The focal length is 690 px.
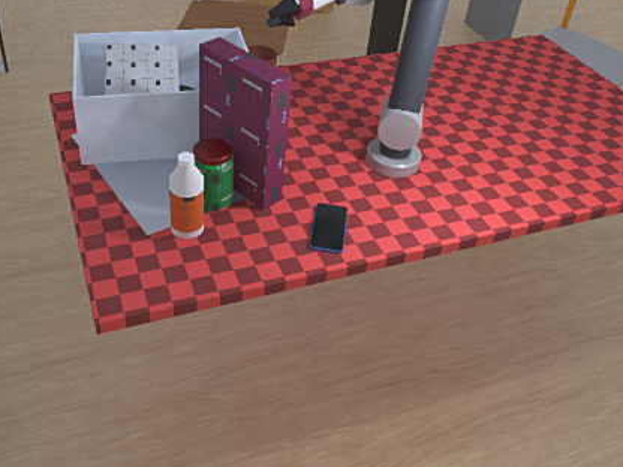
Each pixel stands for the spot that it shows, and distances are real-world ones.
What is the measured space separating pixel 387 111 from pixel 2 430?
1.307 meters

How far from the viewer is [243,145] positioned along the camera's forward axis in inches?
54.06

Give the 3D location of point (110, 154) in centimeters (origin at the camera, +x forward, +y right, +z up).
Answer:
(148.6, -44.4, 17.3)

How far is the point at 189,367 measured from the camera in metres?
2.047

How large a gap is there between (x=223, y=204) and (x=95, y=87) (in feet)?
1.813

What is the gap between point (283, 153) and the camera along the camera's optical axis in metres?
1.374

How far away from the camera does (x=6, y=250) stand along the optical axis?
7.601ft

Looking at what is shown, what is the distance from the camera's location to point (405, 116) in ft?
4.779

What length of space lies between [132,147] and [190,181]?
298 mm

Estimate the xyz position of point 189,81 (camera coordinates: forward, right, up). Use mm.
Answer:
(1742, -317, 394)

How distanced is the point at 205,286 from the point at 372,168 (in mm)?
517

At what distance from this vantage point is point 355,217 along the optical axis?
1442mm

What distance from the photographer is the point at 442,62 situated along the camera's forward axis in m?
2.006

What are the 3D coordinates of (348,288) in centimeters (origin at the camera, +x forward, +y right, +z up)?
(234.8, 12.2, -18.1)

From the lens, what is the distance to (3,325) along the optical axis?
6.849 ft

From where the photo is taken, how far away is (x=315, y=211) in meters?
1.431
